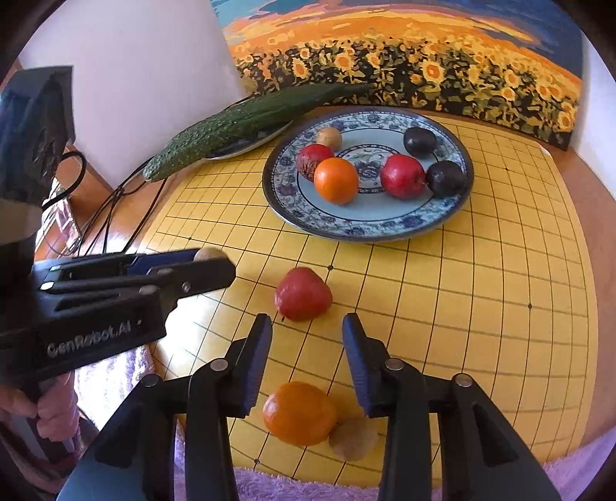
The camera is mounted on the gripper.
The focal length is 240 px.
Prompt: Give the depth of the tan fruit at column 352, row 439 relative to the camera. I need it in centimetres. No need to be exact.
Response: ~8 centimetres

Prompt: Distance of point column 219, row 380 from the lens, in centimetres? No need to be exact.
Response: ~7 centimetres

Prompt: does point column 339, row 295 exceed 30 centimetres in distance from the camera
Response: no

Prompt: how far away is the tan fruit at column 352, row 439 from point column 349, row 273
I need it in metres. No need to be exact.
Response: ~0.10 metres

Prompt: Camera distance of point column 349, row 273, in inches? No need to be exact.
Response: ~6 inches

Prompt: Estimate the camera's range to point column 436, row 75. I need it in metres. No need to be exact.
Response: ~0.19 metres

